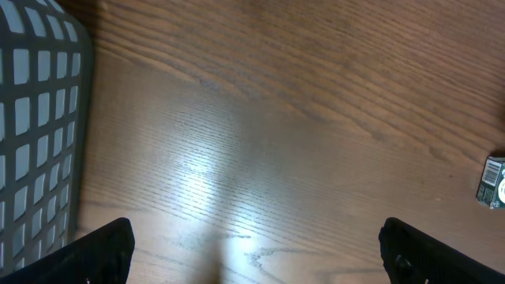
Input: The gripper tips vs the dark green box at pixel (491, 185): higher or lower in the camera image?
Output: lower
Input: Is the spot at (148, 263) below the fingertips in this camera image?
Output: yes
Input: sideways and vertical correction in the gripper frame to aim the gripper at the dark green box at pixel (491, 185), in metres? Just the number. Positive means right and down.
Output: (0.312, 0.126)
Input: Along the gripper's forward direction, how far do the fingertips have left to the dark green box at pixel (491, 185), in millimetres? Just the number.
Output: 205
